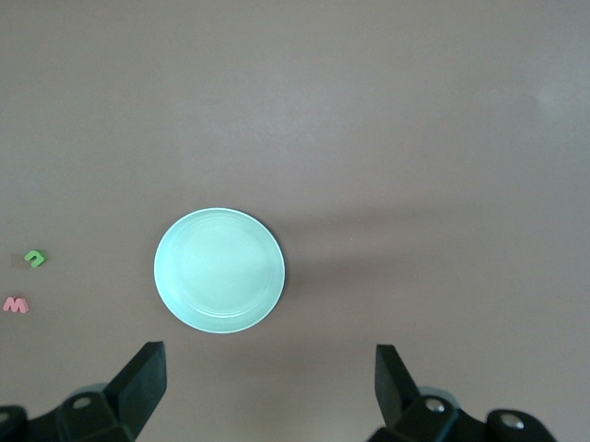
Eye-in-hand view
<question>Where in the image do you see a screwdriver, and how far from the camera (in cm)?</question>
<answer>There isn't a screwdriver in this view.</answer>
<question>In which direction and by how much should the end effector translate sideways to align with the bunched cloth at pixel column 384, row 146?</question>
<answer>I'd need a view that shows the bunched cloth, and this one doesn't.</answer>
